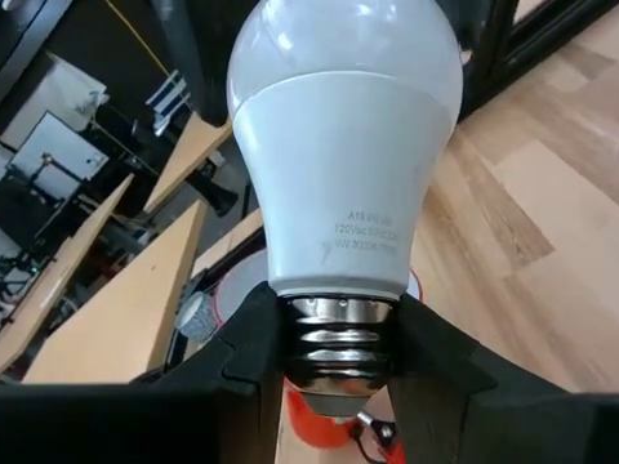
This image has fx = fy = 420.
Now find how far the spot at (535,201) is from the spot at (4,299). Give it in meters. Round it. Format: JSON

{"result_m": 4.5}

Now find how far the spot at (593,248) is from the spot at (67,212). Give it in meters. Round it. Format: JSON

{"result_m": 4.7}

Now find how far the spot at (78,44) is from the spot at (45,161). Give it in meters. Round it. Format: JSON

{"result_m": 1.2}

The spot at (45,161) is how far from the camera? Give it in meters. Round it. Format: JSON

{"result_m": 4.2}

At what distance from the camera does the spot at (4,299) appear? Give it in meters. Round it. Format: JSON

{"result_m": 3.6}

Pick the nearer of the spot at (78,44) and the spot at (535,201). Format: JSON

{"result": "spot at (535,201)"}

